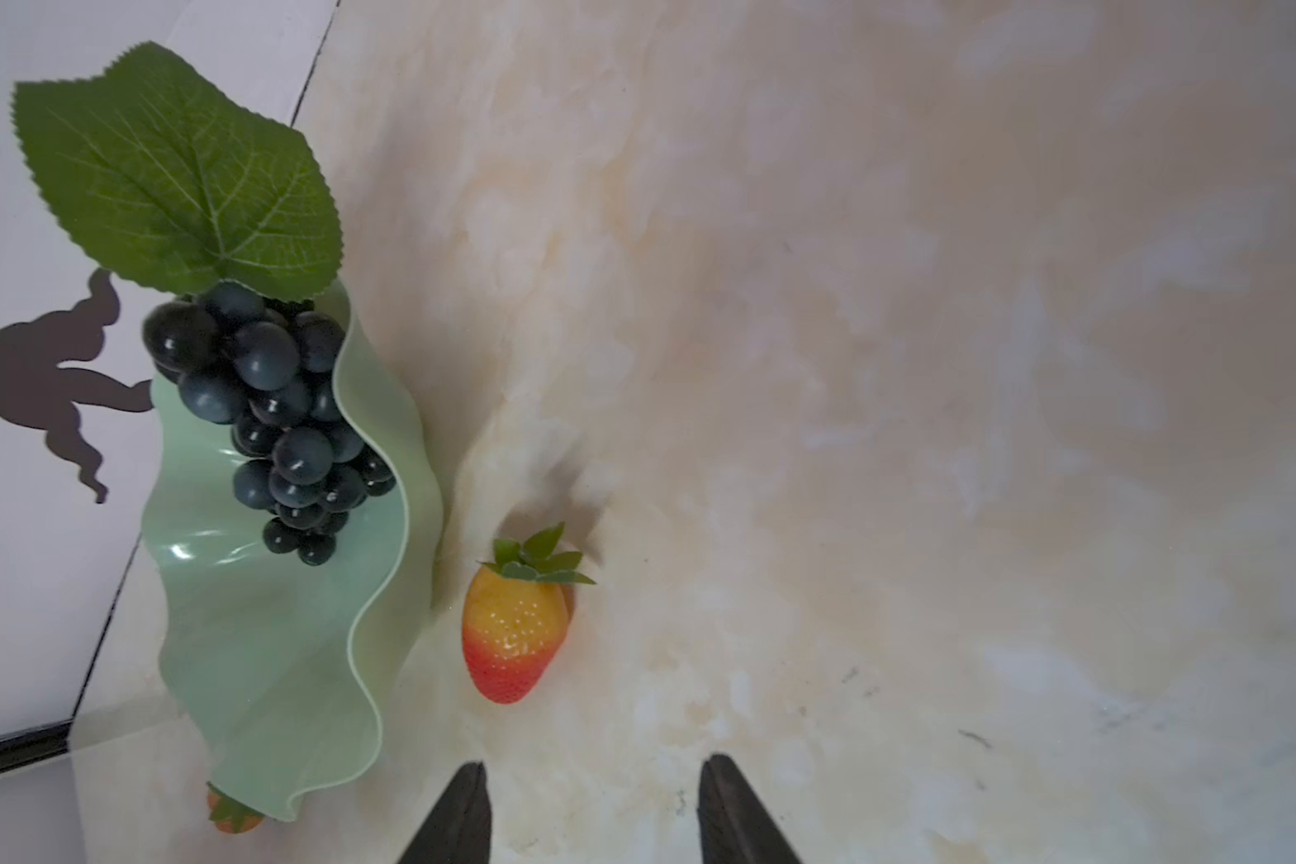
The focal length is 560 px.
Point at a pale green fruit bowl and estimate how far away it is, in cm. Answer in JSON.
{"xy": [287, 645], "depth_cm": 29.5}
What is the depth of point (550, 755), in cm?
21.7
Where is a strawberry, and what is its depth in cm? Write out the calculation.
Location: (518, 614)
Edges: (476, 686), (563, 525)
Size in pixels = √((563 - 476)² + (686 - 525)²) = 183 px
Actual size ≈ 6.4 cm
Distance = focal length × actual size / size in pixels = 560 × 6.4 / 183 = 19.6 cm
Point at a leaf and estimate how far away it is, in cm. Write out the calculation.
Location: (182, 187)
Edges: (116, 272), (227, 98)
Size in pixels = √((227 - 116)² + (272 - 98)²) = 206 px
Actual size ≈ 5.7 cm
Distance = focal length × actual size / size in pixels = 560 × 5.7 / 206 = 15.5 cm
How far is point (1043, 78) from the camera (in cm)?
12.5
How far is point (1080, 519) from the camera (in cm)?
12.2
